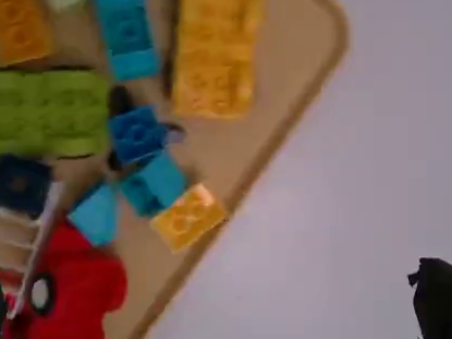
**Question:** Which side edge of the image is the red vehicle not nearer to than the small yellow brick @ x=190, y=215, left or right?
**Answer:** Right

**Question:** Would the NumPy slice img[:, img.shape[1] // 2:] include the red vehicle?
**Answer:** No

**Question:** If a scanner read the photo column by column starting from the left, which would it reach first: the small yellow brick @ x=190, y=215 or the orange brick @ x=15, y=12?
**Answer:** The orange brick

